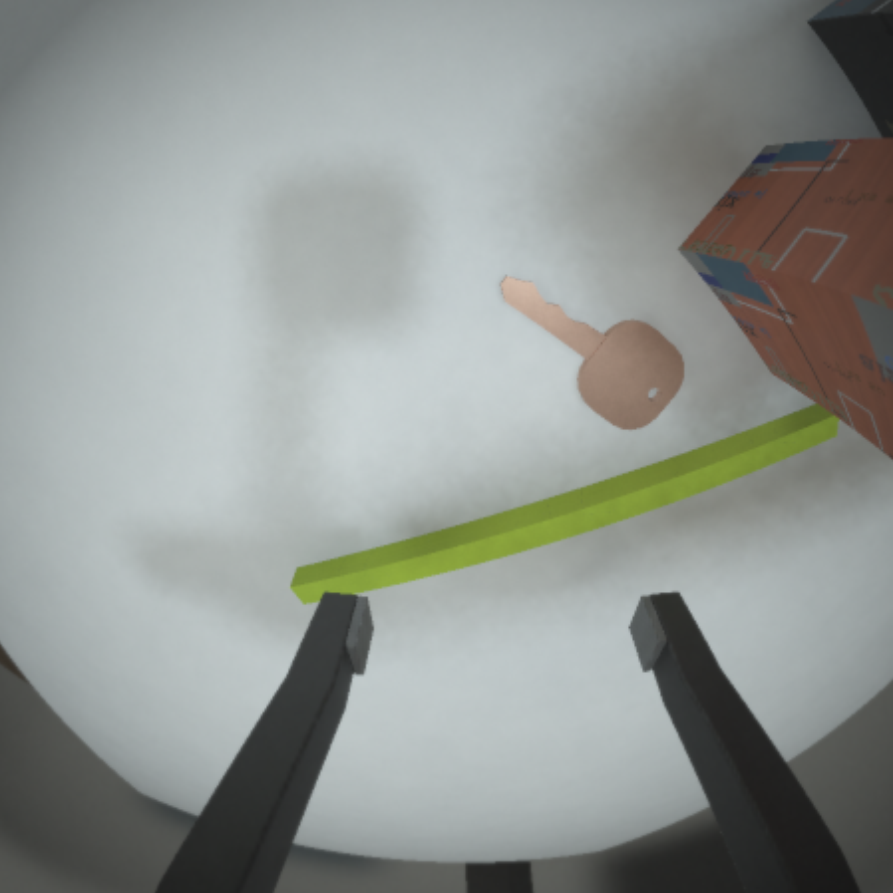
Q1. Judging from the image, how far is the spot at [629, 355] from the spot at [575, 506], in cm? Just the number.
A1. 4.3

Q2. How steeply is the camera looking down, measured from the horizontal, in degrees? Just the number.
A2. 61

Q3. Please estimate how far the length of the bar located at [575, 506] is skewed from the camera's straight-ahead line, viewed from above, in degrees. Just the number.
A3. 69

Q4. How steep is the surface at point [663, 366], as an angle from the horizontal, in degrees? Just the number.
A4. 0

